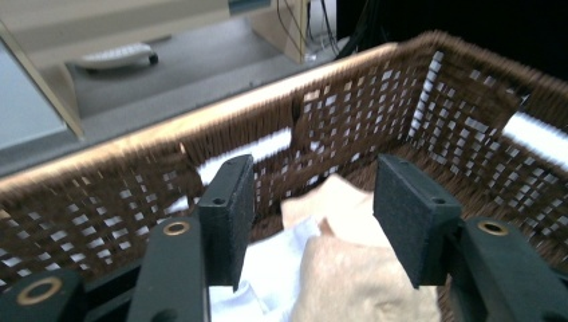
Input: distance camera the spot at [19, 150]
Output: About 1191 mm from the camera.
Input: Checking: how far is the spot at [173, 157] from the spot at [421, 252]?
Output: approx 152 mm
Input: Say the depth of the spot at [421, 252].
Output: Roughly 72 mm from the viewpoint.
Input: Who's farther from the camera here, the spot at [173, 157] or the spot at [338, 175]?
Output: I'd go with the spot at [338, 175].
